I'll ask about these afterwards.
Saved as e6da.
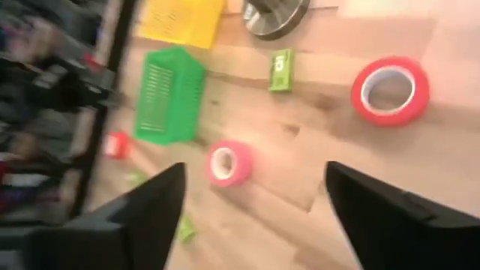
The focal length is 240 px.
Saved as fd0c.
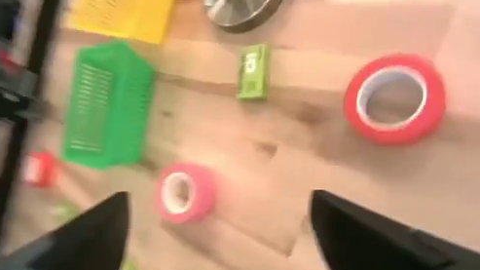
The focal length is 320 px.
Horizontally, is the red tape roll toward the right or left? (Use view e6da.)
Right
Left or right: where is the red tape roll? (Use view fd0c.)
Right
